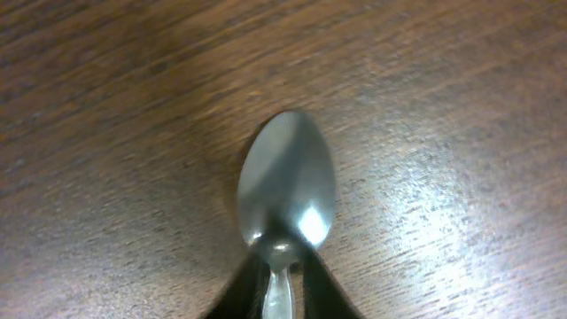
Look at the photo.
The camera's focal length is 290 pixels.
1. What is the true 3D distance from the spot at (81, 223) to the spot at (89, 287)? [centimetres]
2.5cm
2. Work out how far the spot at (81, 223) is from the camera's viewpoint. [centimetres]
8.6cm
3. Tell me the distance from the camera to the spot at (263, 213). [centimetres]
8.7cm
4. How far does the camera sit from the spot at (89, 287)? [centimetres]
9.5cm
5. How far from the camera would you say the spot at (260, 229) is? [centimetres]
8.9cm
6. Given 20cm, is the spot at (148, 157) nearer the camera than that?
Yes
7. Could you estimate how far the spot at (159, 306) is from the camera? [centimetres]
10.0cm
